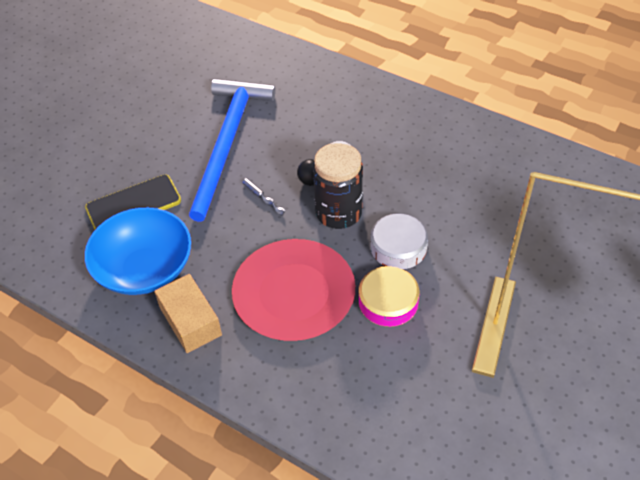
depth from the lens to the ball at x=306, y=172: 4.2 feet.
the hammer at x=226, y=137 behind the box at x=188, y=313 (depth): 0.8 feet.
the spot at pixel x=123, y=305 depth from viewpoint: 3.9 feet.
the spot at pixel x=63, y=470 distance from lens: 6.1 feet.
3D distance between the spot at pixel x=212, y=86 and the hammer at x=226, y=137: 0.4 feet.
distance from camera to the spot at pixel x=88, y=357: 6.7 feet.
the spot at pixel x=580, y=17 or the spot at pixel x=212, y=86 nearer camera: The spot at pixel x=212, y=86.
